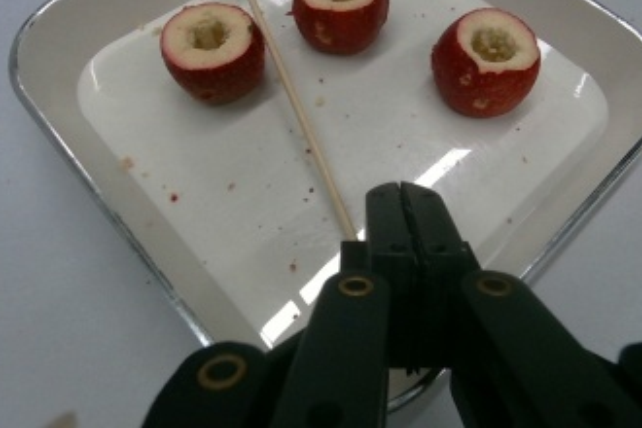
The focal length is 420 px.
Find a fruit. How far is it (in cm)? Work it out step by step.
Position in the image: (483, 53)
Endpoints: (446, 102), (524, 25)
Span in pixels = √((524 − 446)² + (102 − 25)²) = 110 px
True span ≈ 3.1 cm
Distance from the camera = focal length × true span / span in pixels = 420 × 3.1 / 110 = 11.8 cm
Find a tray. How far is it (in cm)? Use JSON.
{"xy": [197, 174], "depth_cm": 12.0}
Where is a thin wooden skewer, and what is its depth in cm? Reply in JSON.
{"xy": [343, 218], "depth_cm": 11.5}
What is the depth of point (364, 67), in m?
0.140
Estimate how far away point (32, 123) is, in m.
0.129
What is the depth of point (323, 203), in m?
0.118
